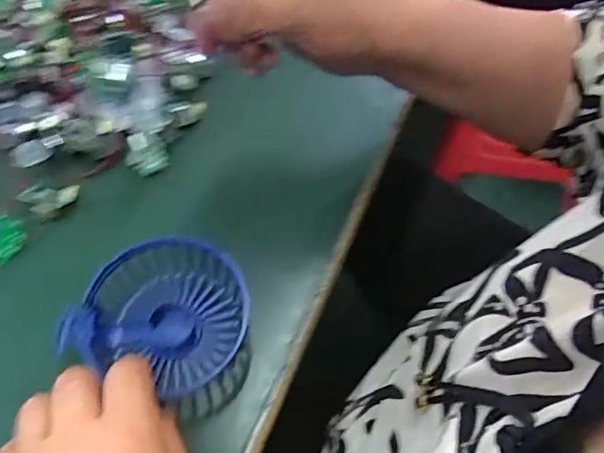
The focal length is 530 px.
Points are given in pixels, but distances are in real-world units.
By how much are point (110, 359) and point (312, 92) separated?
249 millimetres

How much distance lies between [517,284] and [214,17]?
215mm

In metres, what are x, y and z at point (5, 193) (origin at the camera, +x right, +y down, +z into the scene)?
(-0.209, -0.023, 0.358)

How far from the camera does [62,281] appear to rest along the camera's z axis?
369 mm

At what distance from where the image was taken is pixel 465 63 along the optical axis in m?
0.34

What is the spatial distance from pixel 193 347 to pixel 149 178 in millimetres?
135

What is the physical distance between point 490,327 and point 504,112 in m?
0.16

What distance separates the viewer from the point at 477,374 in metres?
0.30

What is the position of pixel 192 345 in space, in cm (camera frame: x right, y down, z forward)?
(-6.3, 6.8, 29.7)

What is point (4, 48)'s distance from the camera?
371 millimetres

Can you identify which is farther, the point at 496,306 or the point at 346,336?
the point at 346,336

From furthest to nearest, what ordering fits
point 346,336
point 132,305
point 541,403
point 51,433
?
1. point 346,336
2. point 132,305
3. point 541,403
4. point 51,433

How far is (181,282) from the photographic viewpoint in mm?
312

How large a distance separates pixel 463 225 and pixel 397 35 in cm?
37.1

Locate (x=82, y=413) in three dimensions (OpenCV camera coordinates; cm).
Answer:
(-9.4, 8.0, 21.9)

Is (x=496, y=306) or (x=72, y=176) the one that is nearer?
(x=496, y=306)

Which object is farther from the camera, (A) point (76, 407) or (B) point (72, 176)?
(B) point (72, 176)

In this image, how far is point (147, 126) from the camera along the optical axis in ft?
1.26

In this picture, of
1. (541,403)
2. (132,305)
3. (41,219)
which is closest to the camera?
(541,403)

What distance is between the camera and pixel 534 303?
285 millimetres

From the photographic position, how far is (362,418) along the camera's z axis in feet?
1.36

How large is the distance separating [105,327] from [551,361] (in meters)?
0.24

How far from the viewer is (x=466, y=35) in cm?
33.1
